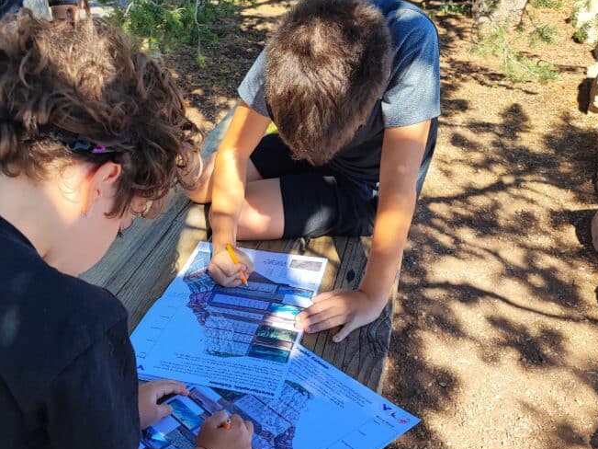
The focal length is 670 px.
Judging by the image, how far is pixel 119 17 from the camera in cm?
320

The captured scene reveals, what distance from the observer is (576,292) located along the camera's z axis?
9.40 feet

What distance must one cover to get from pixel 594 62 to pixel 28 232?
4.99 metres

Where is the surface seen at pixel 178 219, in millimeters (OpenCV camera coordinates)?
(-377, -16, 2093)

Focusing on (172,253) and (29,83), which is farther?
(172,253)

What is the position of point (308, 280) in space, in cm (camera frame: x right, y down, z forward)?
(2, 15, 181)

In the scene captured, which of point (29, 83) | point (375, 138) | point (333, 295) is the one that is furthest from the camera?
point (375, 138)

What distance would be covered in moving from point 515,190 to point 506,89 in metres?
1.34

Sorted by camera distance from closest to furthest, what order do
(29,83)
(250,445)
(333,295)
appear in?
(29,83)
(250,445)
(333,295)

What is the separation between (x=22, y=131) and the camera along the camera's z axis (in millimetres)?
936

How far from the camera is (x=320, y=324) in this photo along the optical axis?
1630mm

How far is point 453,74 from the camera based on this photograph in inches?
190

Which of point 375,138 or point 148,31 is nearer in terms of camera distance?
point 375,138

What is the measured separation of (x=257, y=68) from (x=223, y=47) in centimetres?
320

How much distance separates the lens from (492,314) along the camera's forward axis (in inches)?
107

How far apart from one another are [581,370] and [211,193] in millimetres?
1457

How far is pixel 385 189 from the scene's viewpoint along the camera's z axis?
69.9 inches

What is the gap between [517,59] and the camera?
4.47 metres

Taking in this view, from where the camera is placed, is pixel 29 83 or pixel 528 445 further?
pixel 528 445

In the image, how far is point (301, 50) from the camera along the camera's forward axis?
144cm

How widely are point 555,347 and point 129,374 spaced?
6.71 feet

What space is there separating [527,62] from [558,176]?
0.71m

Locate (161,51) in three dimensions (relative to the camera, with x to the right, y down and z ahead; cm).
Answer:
(-78, -97, 381)
